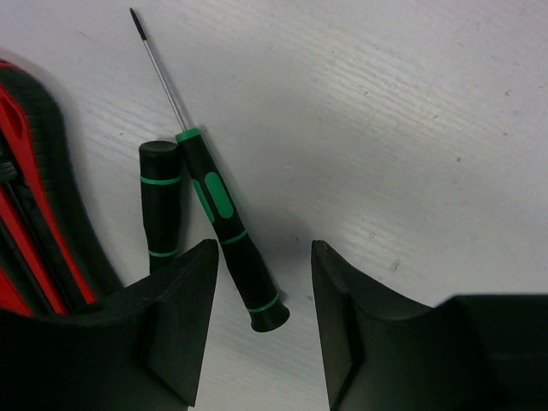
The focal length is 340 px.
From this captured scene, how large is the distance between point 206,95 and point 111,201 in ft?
0.21

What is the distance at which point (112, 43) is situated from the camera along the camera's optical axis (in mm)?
130

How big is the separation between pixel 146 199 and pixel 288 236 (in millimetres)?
64

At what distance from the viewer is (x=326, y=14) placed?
0.13m

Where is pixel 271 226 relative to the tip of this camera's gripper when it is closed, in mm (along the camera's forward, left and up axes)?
(5, -3, 9)

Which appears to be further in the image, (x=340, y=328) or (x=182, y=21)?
(x=182, y=21)

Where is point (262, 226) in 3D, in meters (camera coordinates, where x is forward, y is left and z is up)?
(0.155, 0.006, -0.008)

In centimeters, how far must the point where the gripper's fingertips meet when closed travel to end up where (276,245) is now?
1.0

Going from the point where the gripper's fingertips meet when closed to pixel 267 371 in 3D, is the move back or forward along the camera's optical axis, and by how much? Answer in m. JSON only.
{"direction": "forward", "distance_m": 0.033}

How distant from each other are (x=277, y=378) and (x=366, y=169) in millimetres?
124

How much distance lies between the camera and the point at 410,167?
145mm

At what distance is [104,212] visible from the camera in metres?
0.15

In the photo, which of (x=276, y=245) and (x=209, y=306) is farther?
(x=276, y=245)

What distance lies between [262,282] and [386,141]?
82mm

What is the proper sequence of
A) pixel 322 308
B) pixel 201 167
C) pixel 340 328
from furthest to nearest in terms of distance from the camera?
pixel 201 167
pixel 322 308
pixel 340 328

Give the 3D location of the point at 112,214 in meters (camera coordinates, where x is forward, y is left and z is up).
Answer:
(0.154, 0.076, -0.002)

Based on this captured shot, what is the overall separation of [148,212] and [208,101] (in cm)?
5.3

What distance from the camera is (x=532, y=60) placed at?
0.428 feet

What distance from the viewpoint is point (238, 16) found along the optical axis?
0.416ft

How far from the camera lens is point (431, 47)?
0.13m

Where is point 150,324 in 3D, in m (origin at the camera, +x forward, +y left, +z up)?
(0.072, 0.027, -0.025)

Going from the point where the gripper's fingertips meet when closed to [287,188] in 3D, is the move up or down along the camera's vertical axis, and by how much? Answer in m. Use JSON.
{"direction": "up", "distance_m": 0.026}

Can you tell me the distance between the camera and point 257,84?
0.442ft

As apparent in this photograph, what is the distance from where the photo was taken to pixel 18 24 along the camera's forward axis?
0.422 feet

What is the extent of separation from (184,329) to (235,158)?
75mm

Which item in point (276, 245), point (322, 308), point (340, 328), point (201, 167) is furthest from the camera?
point (276, 245)

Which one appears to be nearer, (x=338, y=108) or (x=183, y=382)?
(x=183, y=382)
